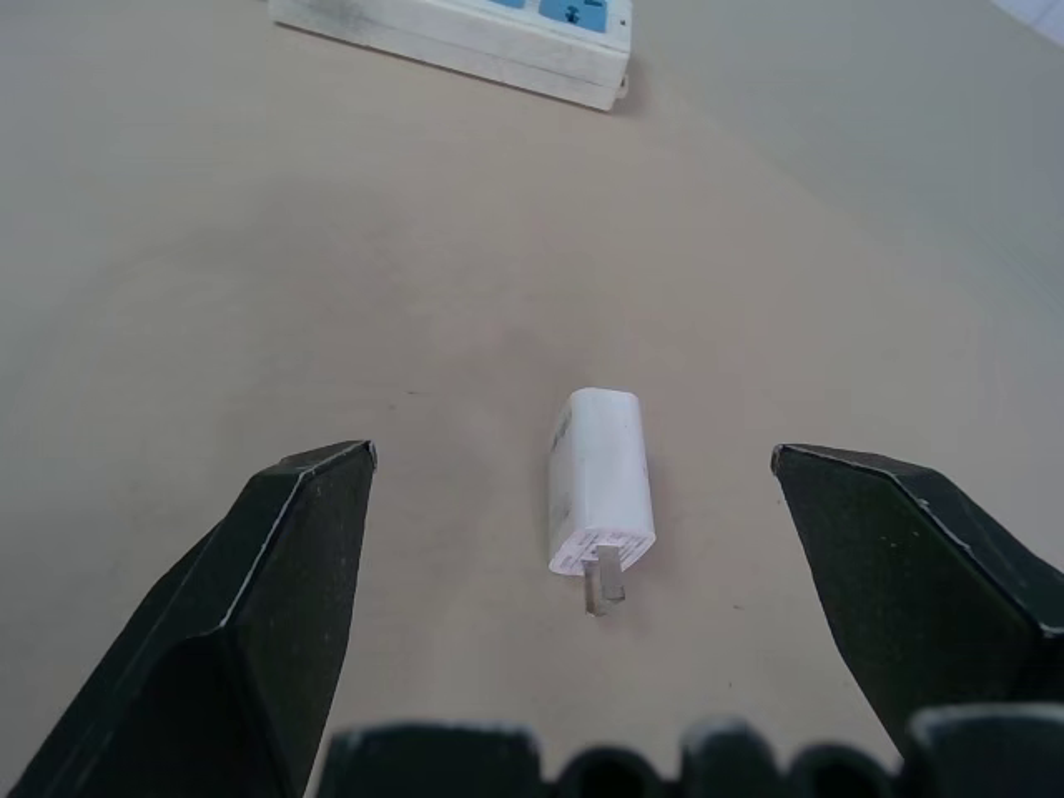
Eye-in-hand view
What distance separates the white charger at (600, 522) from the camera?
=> 0.175 m
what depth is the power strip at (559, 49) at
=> 0.301 m
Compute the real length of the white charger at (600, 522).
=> 0.064 m
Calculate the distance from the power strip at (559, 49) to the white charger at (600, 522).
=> 0.232 m
